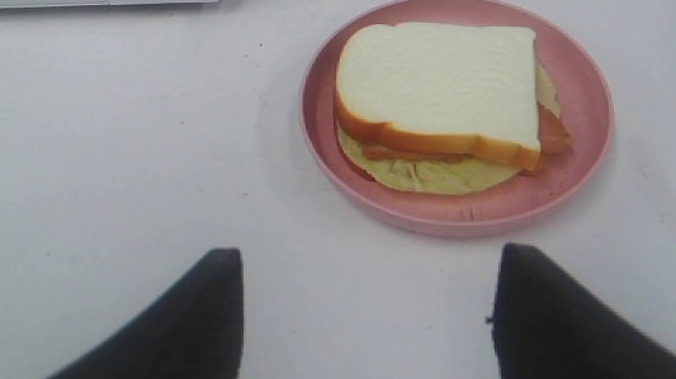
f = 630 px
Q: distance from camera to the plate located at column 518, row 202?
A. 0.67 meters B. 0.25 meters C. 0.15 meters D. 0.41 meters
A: D
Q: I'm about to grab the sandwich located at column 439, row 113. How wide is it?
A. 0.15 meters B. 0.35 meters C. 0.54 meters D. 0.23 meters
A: A
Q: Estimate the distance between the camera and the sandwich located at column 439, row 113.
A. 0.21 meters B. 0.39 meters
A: B
